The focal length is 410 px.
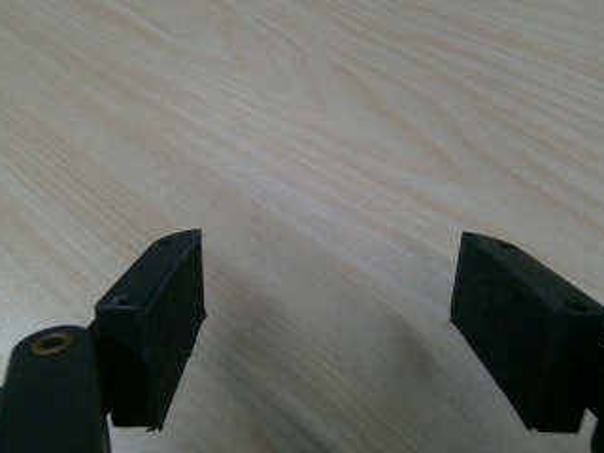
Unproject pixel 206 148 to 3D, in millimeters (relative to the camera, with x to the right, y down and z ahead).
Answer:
(-34, -28, 146)

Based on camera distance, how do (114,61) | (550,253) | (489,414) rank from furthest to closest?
(114,61) → (550,253) → (489,414)

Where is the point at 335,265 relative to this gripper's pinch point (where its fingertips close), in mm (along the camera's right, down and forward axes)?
(5, 5, 15)

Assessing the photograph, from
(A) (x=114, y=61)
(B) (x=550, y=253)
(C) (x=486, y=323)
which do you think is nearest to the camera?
(C) (x=486, y=323)

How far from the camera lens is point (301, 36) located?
0.177 meters

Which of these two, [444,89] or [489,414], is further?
[444,89]

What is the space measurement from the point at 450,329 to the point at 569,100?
0.368 ft

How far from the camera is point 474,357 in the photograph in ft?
0.382

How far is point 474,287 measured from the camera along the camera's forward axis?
0.289ft

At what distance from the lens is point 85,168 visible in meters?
0.140

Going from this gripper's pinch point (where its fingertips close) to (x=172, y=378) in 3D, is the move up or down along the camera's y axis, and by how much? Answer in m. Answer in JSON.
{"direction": "down", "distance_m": 0.022}

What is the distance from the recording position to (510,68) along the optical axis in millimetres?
174

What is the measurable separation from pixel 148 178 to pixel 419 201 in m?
0.093

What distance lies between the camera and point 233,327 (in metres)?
0.117

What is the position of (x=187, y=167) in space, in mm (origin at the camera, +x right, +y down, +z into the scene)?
(-40, -21, 142)

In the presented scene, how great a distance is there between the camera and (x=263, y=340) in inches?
4.55

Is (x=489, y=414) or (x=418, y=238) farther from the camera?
(x=418, y=238)

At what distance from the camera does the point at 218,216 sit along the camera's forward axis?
13.4 centimetres

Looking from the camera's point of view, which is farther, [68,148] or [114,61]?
[114,61]

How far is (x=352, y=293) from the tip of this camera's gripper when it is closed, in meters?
0.020

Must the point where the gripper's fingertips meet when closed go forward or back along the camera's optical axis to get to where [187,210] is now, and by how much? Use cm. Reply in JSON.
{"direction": "forward", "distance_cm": 2.1}

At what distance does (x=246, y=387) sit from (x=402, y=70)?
0.135 m

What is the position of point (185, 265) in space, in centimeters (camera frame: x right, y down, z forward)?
(-2.3, 0.8, 8.0)

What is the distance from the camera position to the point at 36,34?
170mm

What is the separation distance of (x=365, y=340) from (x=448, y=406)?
1.07 inches

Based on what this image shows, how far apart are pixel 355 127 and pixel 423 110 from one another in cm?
2.9

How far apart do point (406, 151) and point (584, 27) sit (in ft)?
0.383
